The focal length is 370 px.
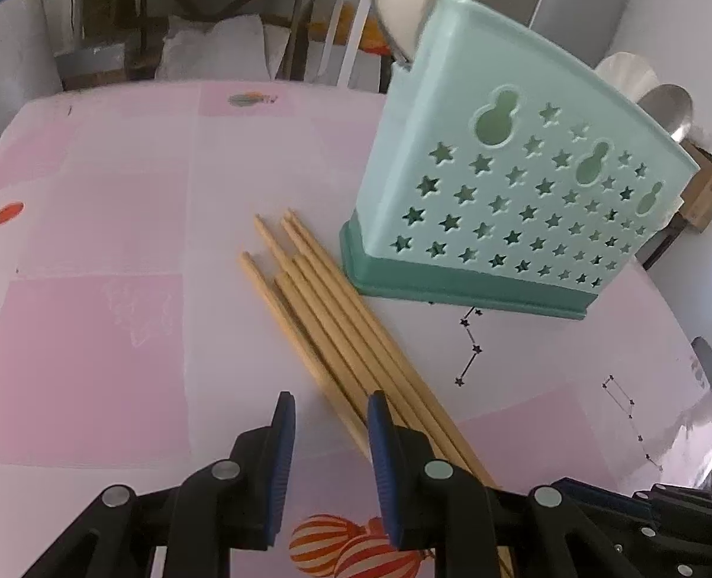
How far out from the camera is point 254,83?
373 millimetres

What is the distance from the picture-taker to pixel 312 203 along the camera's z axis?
22.6cm

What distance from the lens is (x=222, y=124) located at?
278mm

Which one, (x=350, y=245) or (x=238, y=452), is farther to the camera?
(x=350, y=245)

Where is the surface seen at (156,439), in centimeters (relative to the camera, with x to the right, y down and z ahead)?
(-7.1, 5.3, 10.7)

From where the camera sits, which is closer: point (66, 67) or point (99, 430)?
point (99, 430)

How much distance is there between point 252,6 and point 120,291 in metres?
1.86

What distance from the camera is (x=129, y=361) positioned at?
123mm

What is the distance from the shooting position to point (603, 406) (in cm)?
17.8

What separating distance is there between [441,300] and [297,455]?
0.11m

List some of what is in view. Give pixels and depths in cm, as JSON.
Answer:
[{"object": "mint-green utensil holder", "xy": [507, 186], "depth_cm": 14.9}]

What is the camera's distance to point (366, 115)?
37.0cm

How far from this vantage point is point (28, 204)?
0.16m

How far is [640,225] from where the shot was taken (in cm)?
17.1

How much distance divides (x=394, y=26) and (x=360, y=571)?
0.652 feet

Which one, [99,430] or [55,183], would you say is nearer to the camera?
[99,430]

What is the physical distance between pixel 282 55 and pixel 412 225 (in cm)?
150.1

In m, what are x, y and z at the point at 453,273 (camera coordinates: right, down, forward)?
(0.051, -0.009, 0.187)
